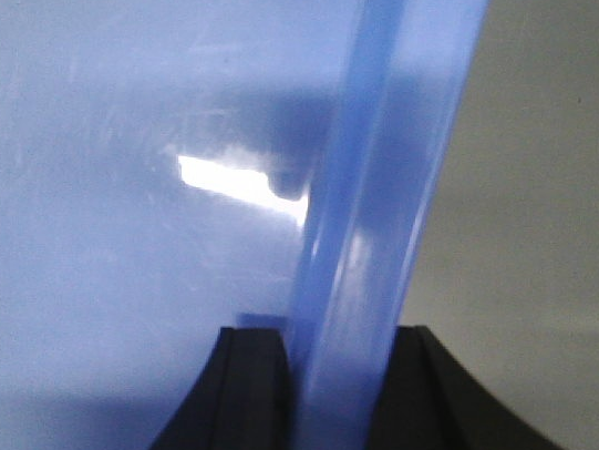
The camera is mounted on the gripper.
As for the spot at pixel (317, 433) and the spot at pixel (94, 11), the farther away is the spot at pixel (94, 11).
The spot at pixel (10, 172) is at a depth of 13cm.
The depth of the spot at pixel (38, 2) is 13cm.
The spot at pixel (82, 246) is at a depth of 13cm.
The z-distance from the camera to the spot at pixel (72, 233) is 13cm.
